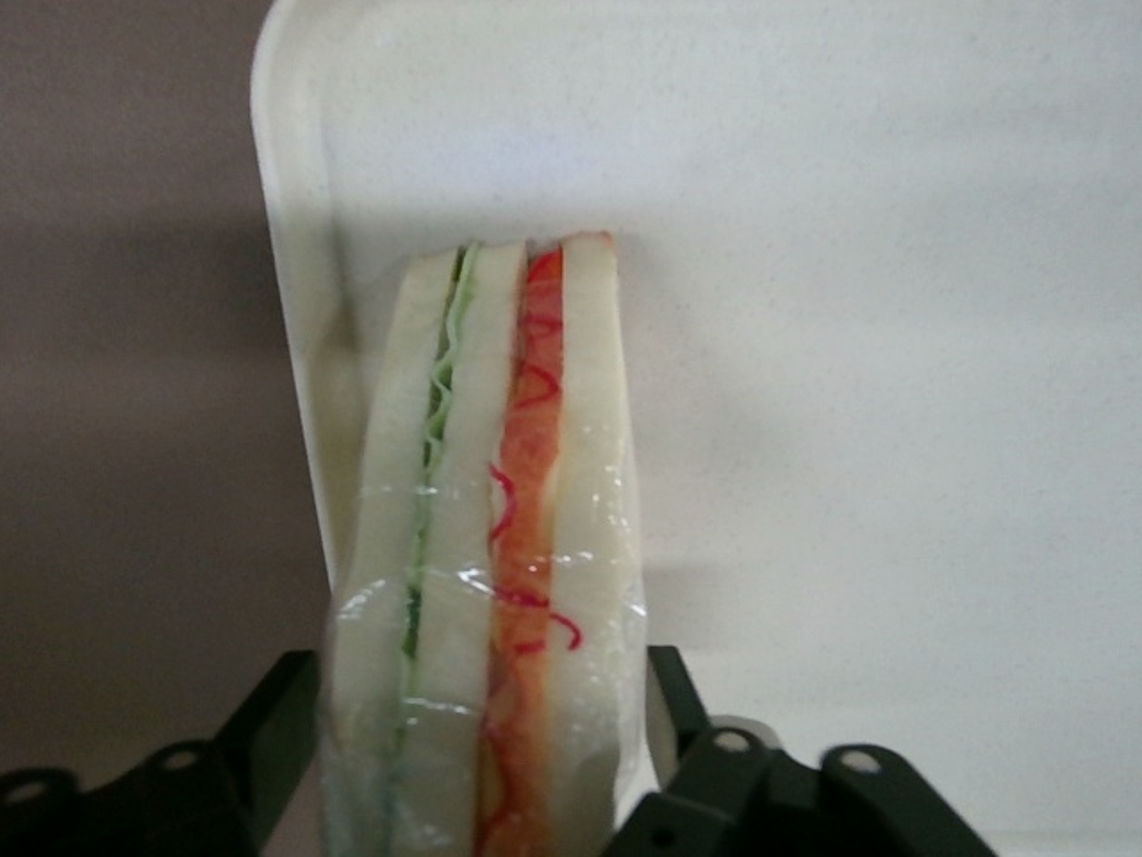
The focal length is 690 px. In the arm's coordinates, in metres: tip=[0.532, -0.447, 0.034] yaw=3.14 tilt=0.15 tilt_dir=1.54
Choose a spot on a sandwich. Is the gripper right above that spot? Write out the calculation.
Sandwich: pixel (482, 709)
Going straight down, the gripper lands at: (532, 590)
Gap right in the image ≈ -0.002 m
Gap up in the image ≈ 0.027 m (measured in the arm's xy plane; from this camera angle, the point appears below the landing spot)
Image right, in the arm's axes = (cos(yaw), sin(yaw)) = (cos(3.14), sin(3.14)) = (-1.000, 0.002)
Image up, in the arm's axes = (-sin(yaw), cos(yaw)) = (-0.002, -1.000)
Move = gap right · image right + gap up · image up = -0.002 · (-1.000, 0.002) + 0.027 · (-0.002, -1.000) = (0.002, -0.027) m
New position = tip + move = (0.532, -0.447) + (0.002, -0.027) = (0.534, -0.474) m
Distance to move = √(0.002² + (-0.027)²) = 0.027 m
Lined up (within 0.02 m)? 0.027 ≥ 0.02, so no
